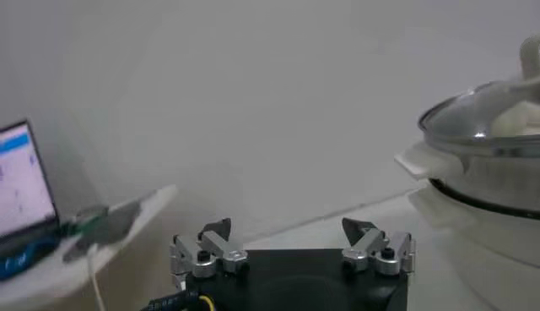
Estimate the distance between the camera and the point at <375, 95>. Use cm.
About 60.8 centimetres
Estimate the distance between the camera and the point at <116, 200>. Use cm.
About 73.3 centimetres
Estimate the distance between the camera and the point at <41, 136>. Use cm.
About 71.7 centimetres
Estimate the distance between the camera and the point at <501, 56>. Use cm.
About 55.5 centimetres
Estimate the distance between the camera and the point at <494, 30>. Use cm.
About 54.7 centimetres
